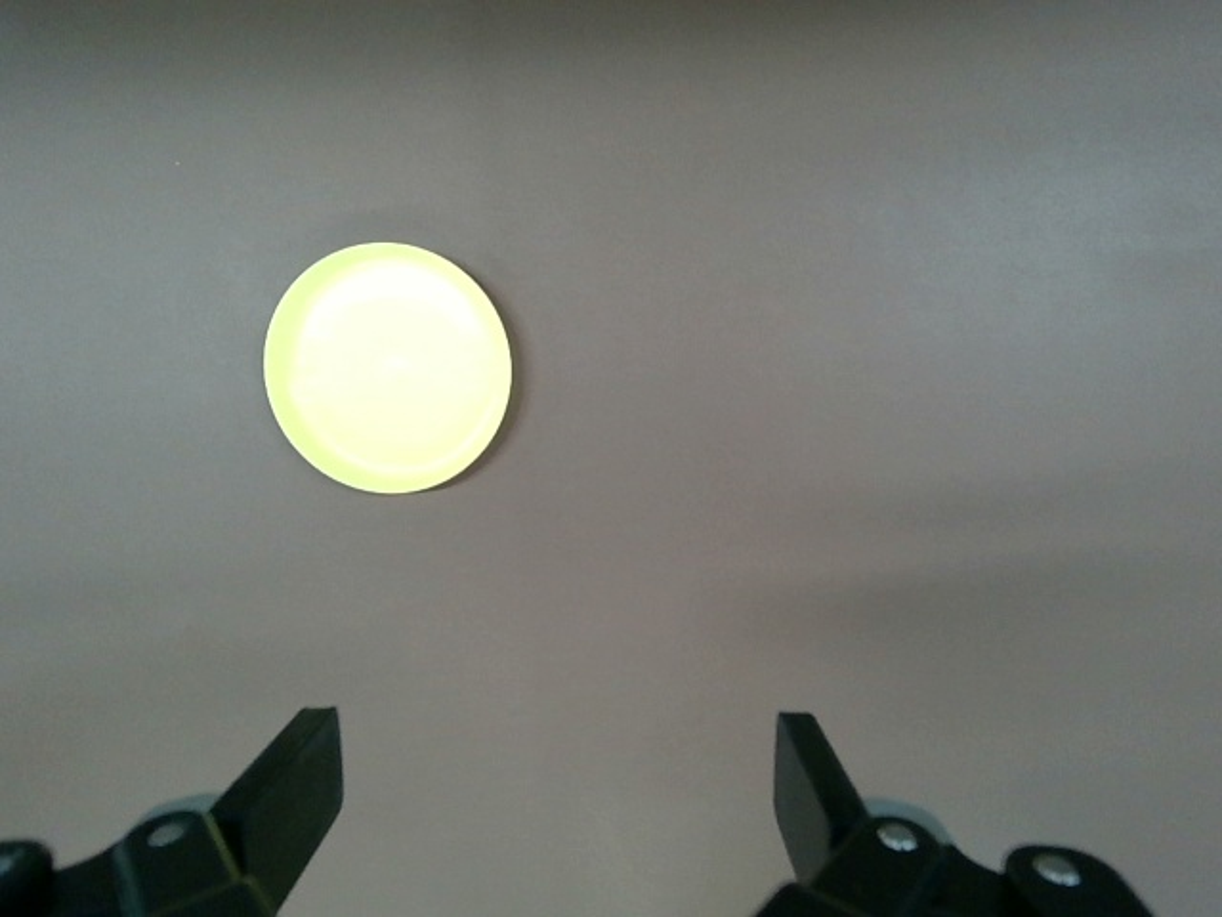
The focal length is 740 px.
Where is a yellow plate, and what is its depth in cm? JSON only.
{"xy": [388, 367], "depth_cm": 56.1}
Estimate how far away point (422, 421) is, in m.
0.564
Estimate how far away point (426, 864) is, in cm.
60.4
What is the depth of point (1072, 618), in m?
0.572
